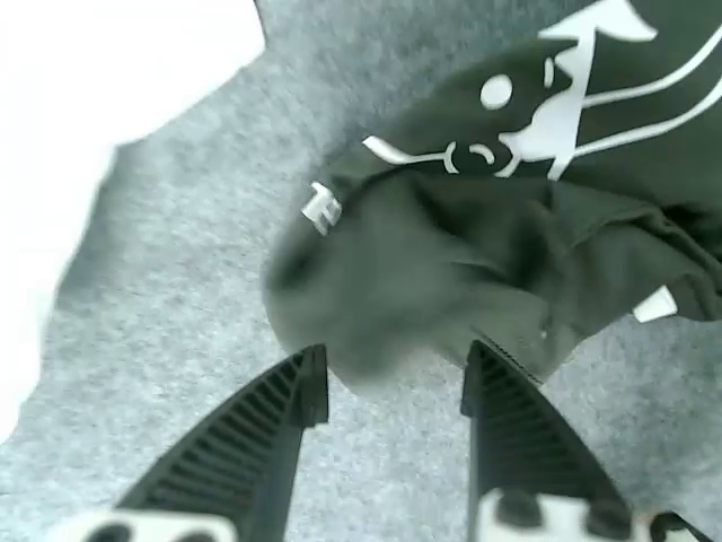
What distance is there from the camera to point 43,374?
0.710ft

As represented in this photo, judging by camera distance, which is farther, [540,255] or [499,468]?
[540,255]

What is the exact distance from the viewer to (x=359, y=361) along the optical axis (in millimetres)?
187

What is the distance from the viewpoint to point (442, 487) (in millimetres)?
221

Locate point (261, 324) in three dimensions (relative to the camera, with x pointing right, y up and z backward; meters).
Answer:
(-0.036, -0.023, -0.205)

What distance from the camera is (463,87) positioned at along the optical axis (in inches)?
6.47

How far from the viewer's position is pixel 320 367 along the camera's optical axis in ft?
0.40

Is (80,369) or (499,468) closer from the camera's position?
(499,468)

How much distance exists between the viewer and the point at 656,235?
17.1cm

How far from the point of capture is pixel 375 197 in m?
0.17

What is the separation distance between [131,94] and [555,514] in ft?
0.56

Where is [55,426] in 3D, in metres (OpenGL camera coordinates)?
(-0.127, -0.069, -0.223)

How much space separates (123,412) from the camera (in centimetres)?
21.7

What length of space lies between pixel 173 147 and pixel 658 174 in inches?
6.46

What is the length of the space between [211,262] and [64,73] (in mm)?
79

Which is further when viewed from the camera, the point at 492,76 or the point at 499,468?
the point at 492,76

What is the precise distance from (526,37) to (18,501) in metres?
0.29

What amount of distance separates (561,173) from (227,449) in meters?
0.14

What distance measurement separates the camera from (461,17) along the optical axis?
6.54 inches

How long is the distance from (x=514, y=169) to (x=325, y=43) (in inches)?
3.01

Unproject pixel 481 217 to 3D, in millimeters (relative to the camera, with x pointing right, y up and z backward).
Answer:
(43, 16, -169)
